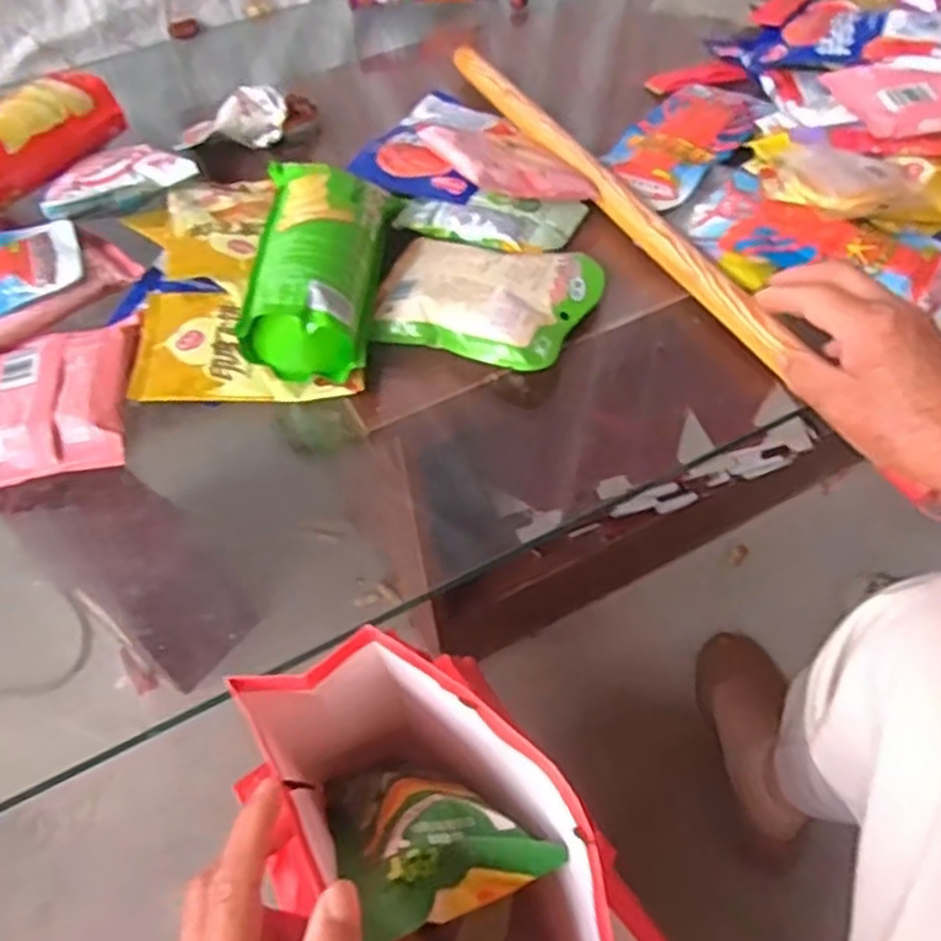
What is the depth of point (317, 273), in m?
0.54
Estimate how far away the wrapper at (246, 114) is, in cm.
72.6
